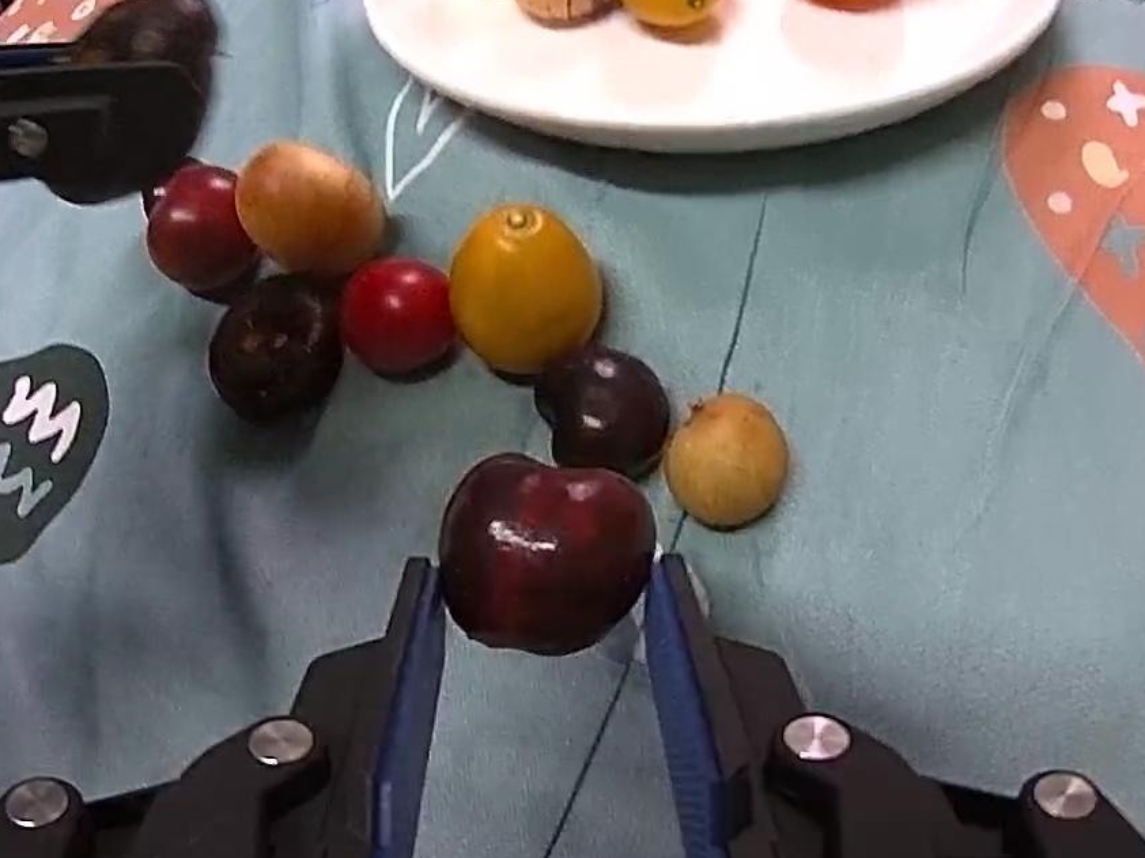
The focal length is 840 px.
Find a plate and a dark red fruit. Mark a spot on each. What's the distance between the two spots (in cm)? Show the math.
Plate: pixel (783, 70), depth ≈ 23.9 cm
Dark red fruit: pixel (543, 548), depth ≈ 10.9 cm
Difference in the image plane ≈ 13.7 cm
Depth difference = 23.9 - 10.9 = 13.0 cm
Distance = sqrt(difference in the image plane^2 + depth difference^2) = sqrt(13.7^2 + 13.0^2) = 18.9 cm
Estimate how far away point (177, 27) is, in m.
0.143
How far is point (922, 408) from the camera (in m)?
0.184
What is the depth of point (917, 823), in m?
0.061
